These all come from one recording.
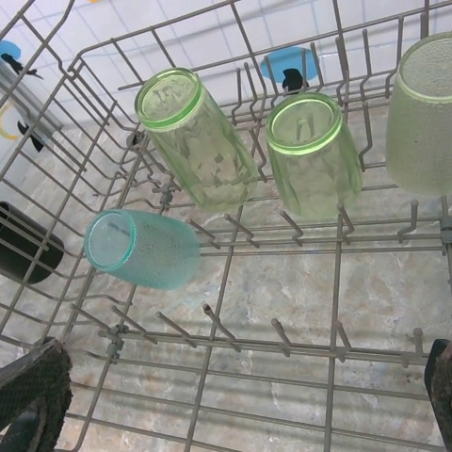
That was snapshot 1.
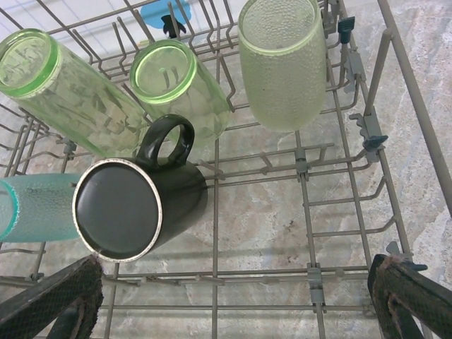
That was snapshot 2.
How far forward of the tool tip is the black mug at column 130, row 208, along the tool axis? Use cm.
approx. 10.0cm
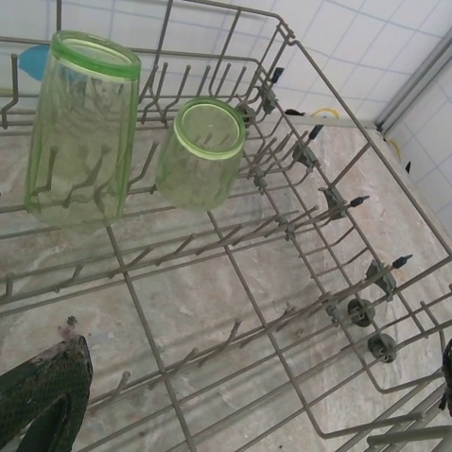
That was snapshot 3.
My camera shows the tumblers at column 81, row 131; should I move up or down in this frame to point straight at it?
up
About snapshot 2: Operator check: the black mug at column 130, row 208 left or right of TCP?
left
